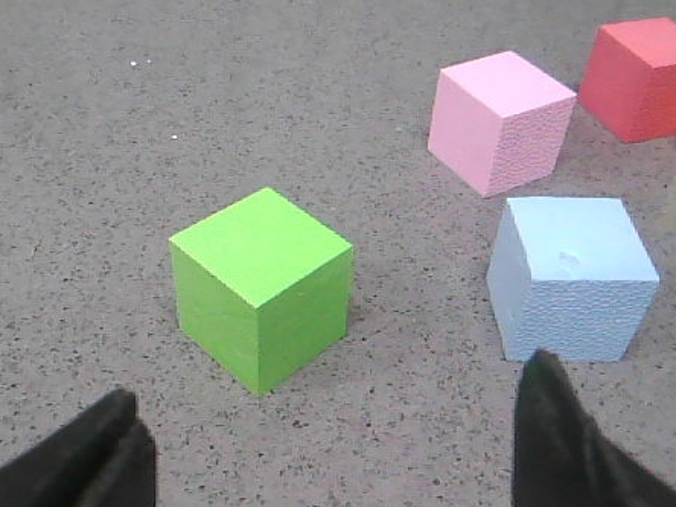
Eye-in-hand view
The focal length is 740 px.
<question>Seen from the wrist camera, is moving the pink cube at (500,116) toward the green cube at (264,276) a move to the right or to the left?</question>
<answer>Left</answer>
<question>Does the pink cube at (500,116) measure more than 4 cm in width? Answer yes or no.</question>
<answer>Yes</answer>
<question>Is the green cube at (264,276) wider than a width of 4.7 cm? Answer yes or no.</question>
<answer>Yes</answer>
<question>Compared to the green cube at (264,276), is the pink cube at (500,116) down or up on screen?</question>
<answer>Up</answer>
